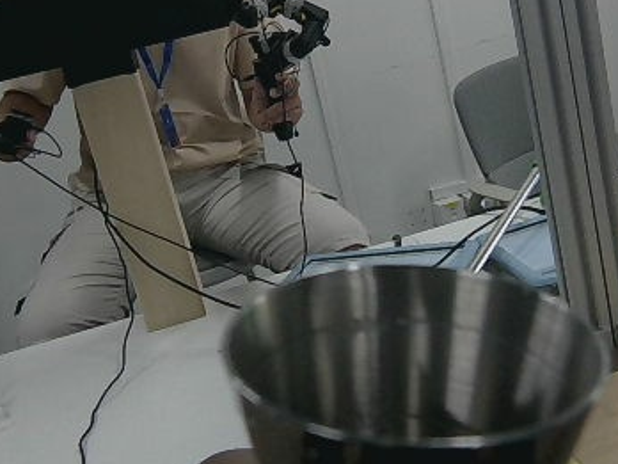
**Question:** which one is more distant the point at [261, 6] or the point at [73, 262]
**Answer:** The point at [73, 262] is farther.

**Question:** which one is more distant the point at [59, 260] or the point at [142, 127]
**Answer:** The point at [59, 260] is farther.

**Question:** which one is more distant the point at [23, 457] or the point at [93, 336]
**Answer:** The point at [93, 336] is farther.

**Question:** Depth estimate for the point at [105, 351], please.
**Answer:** About 1.28 m from the camera.

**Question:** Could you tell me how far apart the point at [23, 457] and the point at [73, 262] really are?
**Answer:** Around 0.55 m.

